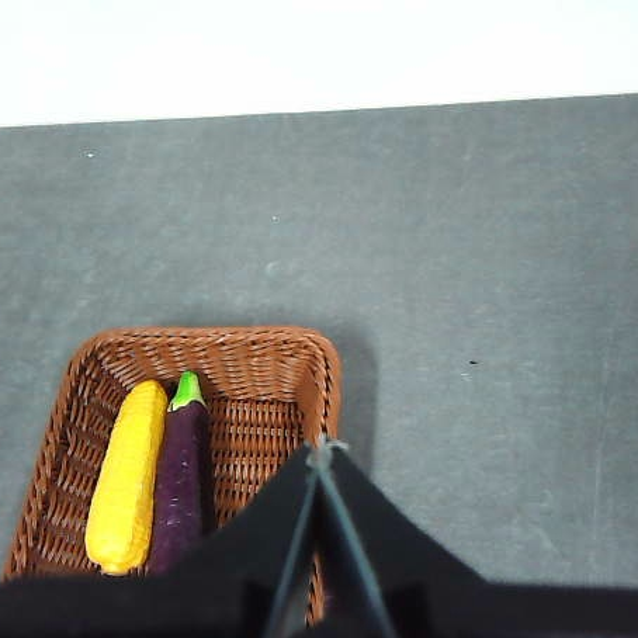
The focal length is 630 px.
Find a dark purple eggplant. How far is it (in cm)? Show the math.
Location: (181, 479)
Edges: (156, 473), (210, 480)
Size in the image = sqrt((210 - 156)^2 + (480 - 473)^2) = 54 px
True size: about 3.7 cm
Distance = focal length * true size / size in the image = 630 * 3.7 / 54 = 43.2 cm
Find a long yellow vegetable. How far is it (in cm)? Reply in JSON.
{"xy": [128, 479], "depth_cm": 41.2}
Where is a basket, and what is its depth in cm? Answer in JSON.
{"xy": [92, 408], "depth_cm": 44.3}
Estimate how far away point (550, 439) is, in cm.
44.4
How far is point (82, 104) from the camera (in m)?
0.649
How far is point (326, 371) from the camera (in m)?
0.418
